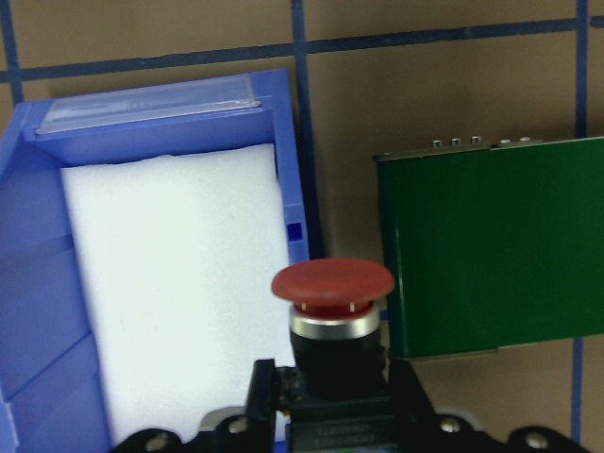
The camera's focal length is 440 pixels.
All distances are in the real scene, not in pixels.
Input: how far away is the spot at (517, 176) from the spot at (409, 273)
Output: 10.5 centimetres
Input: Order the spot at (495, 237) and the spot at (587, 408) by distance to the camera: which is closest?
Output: the spot at (495, 237)
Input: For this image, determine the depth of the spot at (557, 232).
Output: 32.5 centimetres
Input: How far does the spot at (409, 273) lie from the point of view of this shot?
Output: 32.5 centimetres
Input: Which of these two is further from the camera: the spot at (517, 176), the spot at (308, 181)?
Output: the spot at (308, 181)
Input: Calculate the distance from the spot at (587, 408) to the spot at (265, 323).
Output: 32.5 centimetres
